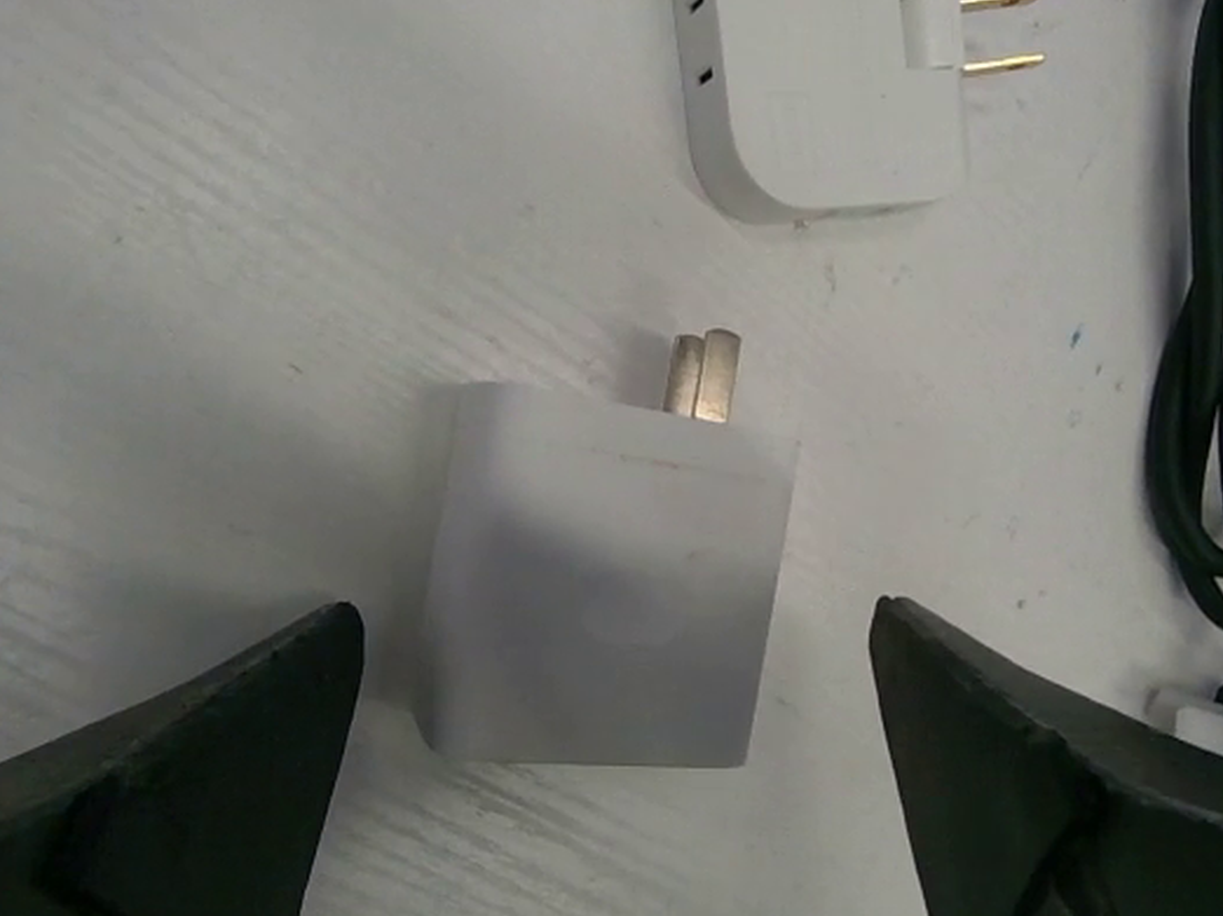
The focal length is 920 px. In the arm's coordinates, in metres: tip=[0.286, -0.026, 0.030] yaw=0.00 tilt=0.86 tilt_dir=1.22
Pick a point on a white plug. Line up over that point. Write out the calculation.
White plug: at (610, 547)
Where the gripper would land: (618, 617)
Error right in the image ~ -0.003 m
Error up in the image ~ 0.012 m
Image right, in the arm's axes = (cos(yaw), sin(yaw)) = (cos(0.00), sin(0.00)) = (1.000, 0.000)
Image up, in the arm's axes = (-sin(yaw), cos(yaw)) = (0.000, 1.000)
Move = error right * image right + error up * image up = -0.003 * (1.000, 0.000) + 0.012 * (0.000, 1.000) = (-0.003, 0.012) m
New position = tip + move = (0.286, -0.026) + (-0.003, 0.012) = (0.283, -0.014) m
Length of the move = sqrt((-0.003)**2 + 0.012**2) = 0.012 m
Lined up to begin with (within 0.02 m)? 0.012 < 0.02, so yes
